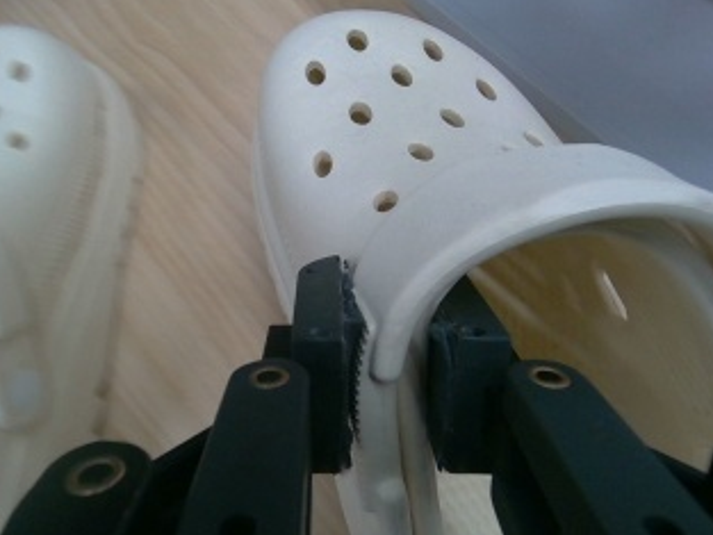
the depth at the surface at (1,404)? Maybe 15.3 centimeters.
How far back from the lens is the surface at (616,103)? Approximately 24.6 centimeters.
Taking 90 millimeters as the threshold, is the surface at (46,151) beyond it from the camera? yes
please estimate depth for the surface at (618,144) Close to 23.9 centimeters.
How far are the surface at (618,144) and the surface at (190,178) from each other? About 21.0 centimeters.
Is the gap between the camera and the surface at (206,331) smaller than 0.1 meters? no
